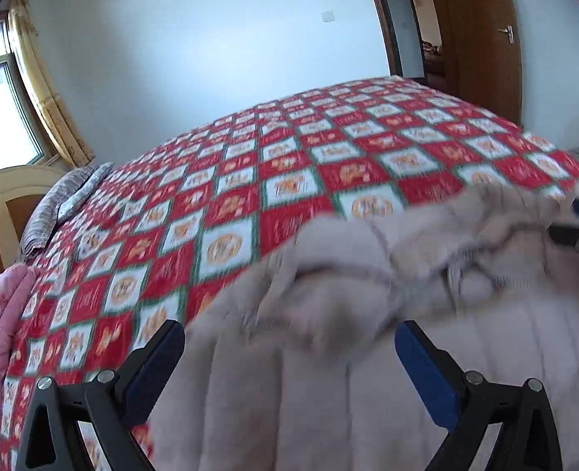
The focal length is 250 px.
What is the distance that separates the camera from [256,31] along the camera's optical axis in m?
1.42

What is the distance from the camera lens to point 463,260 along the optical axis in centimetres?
18.5

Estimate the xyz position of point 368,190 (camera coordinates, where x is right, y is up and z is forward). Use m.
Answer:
(0.106, 0.062, 0.331)

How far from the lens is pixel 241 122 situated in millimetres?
872

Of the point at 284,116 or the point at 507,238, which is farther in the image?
the point at 284,116

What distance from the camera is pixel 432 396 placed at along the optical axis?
62 mm

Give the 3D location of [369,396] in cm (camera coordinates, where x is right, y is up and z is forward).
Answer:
(4.9, -9.8, 12.7)

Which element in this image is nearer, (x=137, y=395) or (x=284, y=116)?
(x=137, y=395)

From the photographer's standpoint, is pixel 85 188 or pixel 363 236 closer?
pixel 363 236

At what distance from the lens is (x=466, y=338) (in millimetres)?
136

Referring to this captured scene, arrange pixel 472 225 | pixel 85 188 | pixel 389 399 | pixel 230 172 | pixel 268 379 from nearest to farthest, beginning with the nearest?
pixel 389 399 < pixel 268 379 < pixel 472 225 < pixel 230 172 < pixel 85 188

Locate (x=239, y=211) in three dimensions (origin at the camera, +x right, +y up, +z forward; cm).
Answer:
(-7.4, 3.6, 37.4)

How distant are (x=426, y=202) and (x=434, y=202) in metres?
0.01

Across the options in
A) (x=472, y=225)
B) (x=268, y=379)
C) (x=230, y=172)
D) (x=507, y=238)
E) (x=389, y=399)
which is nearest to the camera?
(x=389, y=399)

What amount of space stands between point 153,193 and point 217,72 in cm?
151.1

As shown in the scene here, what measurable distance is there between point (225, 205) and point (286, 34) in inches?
71.39

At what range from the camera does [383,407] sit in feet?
0.39

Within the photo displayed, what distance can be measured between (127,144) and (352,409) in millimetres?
2310

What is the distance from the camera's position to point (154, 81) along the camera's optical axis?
1496mm

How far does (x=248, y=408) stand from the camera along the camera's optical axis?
0.13 meters

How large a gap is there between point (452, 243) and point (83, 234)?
834 mm

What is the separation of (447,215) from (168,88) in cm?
205.5

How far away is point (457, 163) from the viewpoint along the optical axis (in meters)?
0.33
